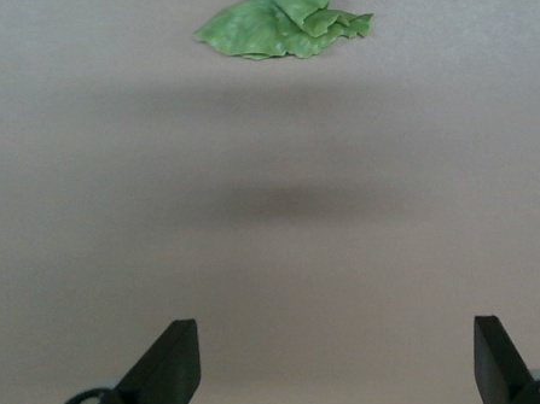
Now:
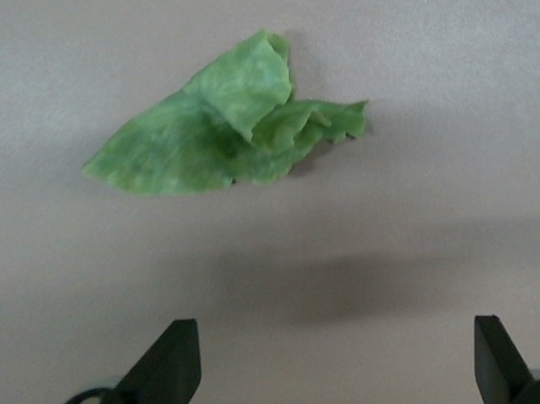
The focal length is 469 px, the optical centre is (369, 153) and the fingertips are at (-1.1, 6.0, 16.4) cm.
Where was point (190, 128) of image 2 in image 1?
[263, 16]
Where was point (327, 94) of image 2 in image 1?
[348, 8]
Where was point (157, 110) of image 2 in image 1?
[243, 3]
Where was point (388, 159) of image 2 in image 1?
[382, 55]
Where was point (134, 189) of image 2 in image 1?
[226, 50]
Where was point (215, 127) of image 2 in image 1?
[278, 18]
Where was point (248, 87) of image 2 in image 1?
out of view
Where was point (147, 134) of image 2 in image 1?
[236, 17]
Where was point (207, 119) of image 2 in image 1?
[273, 13]
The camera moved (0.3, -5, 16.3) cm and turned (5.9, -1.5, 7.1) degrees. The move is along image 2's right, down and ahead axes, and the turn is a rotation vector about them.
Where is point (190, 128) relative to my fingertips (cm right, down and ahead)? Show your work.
Same point in image 1: (263, 16)
Lens distortion: small
Without the rotation = (263, 16) rotated by (-5.9, 1.5, -7.1) degrees = (265, 80)
Parallax in x = 265 - 190 = 75 px
Pixels from centre = 265 - 369 = -104 px
Depth = (focal length * move right - pixels from centre * move ahead) / parallax = (469 * 0.3 - (-104) * 16.3) / 75 = (140.7 - (-1695.2)) / 75 = 1835.9 / 75 = 24.5 cm
Right of the camera = (x - centre x) * depth / focal length = (190 - 369) * 24.5 / 469 = -9.4 cm
Down from the camera = (y - centre y) * depth / focal length = (128 - 153) * 24.5 / 469 = -1.3 cm
Offset = (right, down, depth) - fingertips = (-9.4, -1.3, 24.5) - (-1.1, 6.0, 16.4) = (-8.3, -7.3, 8.1) cm
Between the fingers? no
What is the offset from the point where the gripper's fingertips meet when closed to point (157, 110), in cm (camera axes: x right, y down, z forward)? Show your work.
Same point in image 1: (243, 3)
Lens distortion: small
Without the rotation = (243, 3) rotated by (-5.9, 1.5, -7.1) degrees = (245, 71)
Parallax in x = 245 - 157 = 88 px
Pixels from centre = 245 - 369 = -124 px
Depth = (focal length * move right - pixels from centre * move ahead) / parallax = (469 * 0.3 - (-124) * 16.3) / 88 = (140.7 - (-2021.2)) / 88 = 2161.9 / 88 = 24.6 cm
Right of the camera = (x - centre x) * depth / focal length = (157 - 369) * 24.6 / 469 = -11.1 cm
Down from the camera = (y - centre y) * depth / focal length = (110 - 153) * 24.6 / 469 = -2.3 cm
Offset = (right, down, depth) - fingertips = (-11.1, -2.3, 24.6) - (-1.1, 6.0, 16.4) = (-10.0, -8.3, 8.2) cm
Between the fingers? no
